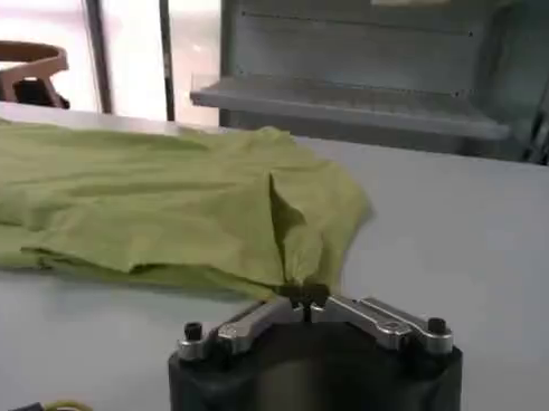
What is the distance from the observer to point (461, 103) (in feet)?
3.937

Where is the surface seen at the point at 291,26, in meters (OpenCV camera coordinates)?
(0.061, -0.634, 1.316)

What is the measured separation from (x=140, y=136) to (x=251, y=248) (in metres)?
0.271

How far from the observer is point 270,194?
272 millimetres

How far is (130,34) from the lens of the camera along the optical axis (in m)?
1.693

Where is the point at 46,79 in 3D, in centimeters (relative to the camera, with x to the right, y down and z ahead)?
(-90.6, -50.0, 152.2)

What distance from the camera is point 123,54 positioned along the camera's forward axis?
1.741 meters

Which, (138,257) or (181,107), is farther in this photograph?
(181,107)

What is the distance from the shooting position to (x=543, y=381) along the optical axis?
180 mm

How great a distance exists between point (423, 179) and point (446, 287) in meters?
0.203

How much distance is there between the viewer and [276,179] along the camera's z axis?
39.3cm

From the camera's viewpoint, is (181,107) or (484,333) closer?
(484,333)

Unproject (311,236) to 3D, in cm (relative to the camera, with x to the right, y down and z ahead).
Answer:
(2.8, 2.3, 27.3)

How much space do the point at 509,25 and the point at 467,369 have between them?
1.307 m

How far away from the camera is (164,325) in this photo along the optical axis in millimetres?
203

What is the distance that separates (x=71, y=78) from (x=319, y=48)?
4.222ft

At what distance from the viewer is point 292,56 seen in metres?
1.357

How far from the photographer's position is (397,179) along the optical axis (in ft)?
1.365

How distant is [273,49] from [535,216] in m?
1.194

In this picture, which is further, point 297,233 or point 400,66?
point 400,66

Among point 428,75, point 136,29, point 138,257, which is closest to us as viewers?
point 138,257

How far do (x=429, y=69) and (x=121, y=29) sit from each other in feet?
4.381

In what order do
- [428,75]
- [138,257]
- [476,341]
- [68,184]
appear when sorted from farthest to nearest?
[428,75] → [68,184] → [138,257] → [476,341]
